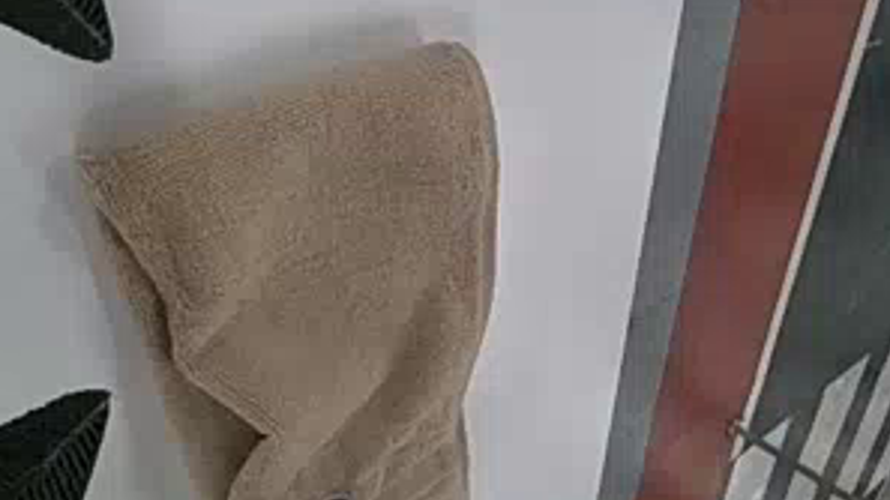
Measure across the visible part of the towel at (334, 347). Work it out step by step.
Physical span ≈ 17.3 cm
Opposite edges: (167, 402), (489, 297)
Span in the image = √((489 - 167)² + (402 - 297)²) = 339 px
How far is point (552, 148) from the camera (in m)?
0.39
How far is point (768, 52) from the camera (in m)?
2.05
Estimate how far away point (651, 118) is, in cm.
43.4
